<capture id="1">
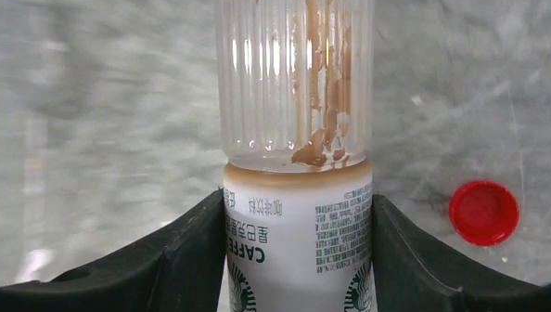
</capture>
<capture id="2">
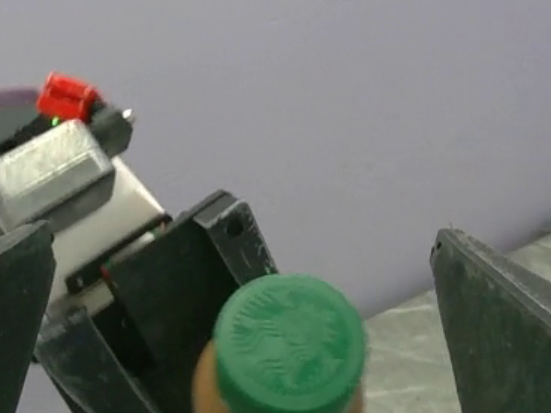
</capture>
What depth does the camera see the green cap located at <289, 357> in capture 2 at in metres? 0.167
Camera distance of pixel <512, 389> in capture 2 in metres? 0.104
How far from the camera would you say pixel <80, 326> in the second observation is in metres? 0.236
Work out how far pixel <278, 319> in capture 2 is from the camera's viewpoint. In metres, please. 0.171
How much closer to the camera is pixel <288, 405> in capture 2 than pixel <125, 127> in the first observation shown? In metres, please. 0.072
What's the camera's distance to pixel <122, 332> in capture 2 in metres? 0.267
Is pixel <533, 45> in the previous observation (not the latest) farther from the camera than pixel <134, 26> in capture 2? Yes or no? No
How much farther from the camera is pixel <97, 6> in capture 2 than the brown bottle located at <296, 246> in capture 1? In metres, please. 0.497
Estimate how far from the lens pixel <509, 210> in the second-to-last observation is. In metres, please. 0.189
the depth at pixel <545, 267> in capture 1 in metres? 0.198
